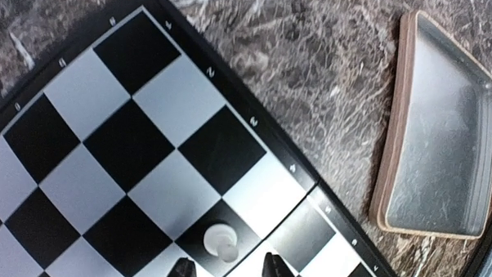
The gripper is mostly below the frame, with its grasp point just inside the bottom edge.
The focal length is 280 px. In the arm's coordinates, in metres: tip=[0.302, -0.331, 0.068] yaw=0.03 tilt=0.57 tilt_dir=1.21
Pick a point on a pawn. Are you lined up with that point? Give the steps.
Pawn: at (220, 239)
Spot straight below the gripper: (213, 242)
Gap right in the image ≈ 0.004 m
Gap up in the image ≈ 0.001 m
Image right, in the arm's axes = (cos(yaw), sin(yaw)) = (cos(0.03), sin(0.03)) = (1.000, 0.030)
Image up, in the arm's axes = (-sin(yaw), cos(yaw)) = (-0.030, 1.000)
Move = gap right × image right + gap up × image up = 0.004 × (1.000, 0.030) + 0.001 × (-0.030, 1.000) = (0.004, 0.001) m
Target = tip + move = (0.302, -0.331) + (0.004, 0.001) = (0.306, -0.330) m
Length of the move = √(0.004² + 0.001²) = 0.004 m
Lined up (within 0.02 m)? 0.004 < 0.02, so yes
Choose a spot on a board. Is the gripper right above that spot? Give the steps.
Board: at (133, 145)
Spot straight below the gripper: (213, 242)
Gap right in the image ≈ -0.036 m
Gap up in the image ≈ 0.046 m
Image right, in the arm's axes = (cos(yaw), sin(yaw)) = (cos(0.03), sin(0.03)) = (1.000, 0.030)
Image up, in the arm's axes = (-sin(yaw), cos(yaw)) = (-0.030, 1.000)
Move = gap right × image right + gap up × image up = -0.036 × (1.000, 0.030) + 0.046 × (-0.030, 1.000) = (-0.037, 0.045) m
Target = tip + move = (0.302, -0.331) + (-0.037, 0.045) = (0.265, -0.286) m
Length of the move = √((-0.037)² + 0.045²) = 0.058 m
Lined up (within 0.02 m)? 0.058 ≥ 0.02, so no
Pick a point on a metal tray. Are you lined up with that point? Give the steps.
Metal tray: at (432, 185)
Spot straight below the gripper: (213, 242)
Gap right in the image ≈ 0.183 m
Gap up in the image ≈ 0.007 m
Image right, in the arm's axes = (cos(yaw), sin(yaw)) = (cos(0.03), sin(0.03)) = (1.000, 0.030)
Image up, in the arm's axes = (-sin(yaw), cos(yaw)) = (-0.030, 1.000)
Move = gap right × image right + gap up × image up = 0.183 × (1.000, 0.030) + 0.007 × (-0.030, 1.000) = (0.183, 0.012) m
Target = tip + move = (0.302, -0.331) + (0.183, 0.012) = (0.485, -0.319) m
Length of the move = √(0.183² + 0.012²) = 0.183 m
Lined up (within 0.02 m)? 0.183 ≥ 0.02, so no
